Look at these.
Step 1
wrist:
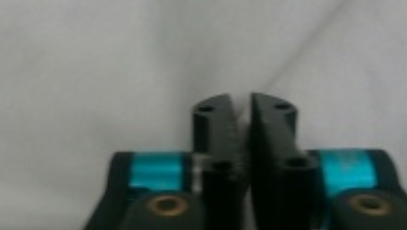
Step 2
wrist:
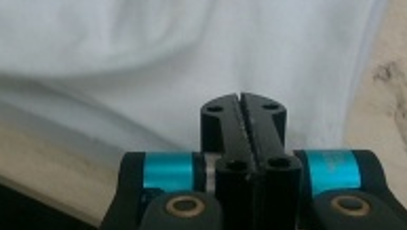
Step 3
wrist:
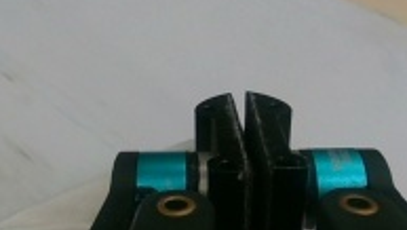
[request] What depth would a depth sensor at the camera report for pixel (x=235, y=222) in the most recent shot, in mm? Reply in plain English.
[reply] It's 85mm away.
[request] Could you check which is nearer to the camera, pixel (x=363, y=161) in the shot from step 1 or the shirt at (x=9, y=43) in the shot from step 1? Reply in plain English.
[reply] Pretty sure it's pixel (x=363, y=161) in the shot from step 1.
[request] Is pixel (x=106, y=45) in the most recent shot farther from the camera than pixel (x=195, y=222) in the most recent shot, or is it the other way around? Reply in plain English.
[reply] It would be pixel (x=106, y=45) in the most recent shot.
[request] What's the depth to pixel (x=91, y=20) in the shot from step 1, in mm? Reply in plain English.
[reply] Close to 151mm.
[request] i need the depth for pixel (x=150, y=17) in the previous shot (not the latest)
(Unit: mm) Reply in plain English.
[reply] Pixel (x=150, y=17) in the previous shot (not the latest) sits about 148mm away.
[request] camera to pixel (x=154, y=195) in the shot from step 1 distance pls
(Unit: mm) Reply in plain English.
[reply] Roughly 75mm from the viewpoint.
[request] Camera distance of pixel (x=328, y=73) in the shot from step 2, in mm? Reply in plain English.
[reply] Around 143mm.
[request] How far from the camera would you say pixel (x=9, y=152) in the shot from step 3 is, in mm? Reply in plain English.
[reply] That's 297mm.
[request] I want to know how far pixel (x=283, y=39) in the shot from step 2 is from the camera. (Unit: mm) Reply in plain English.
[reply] Pixel (x=283, y=39) in the shot from step 2 sits about 150mm away.
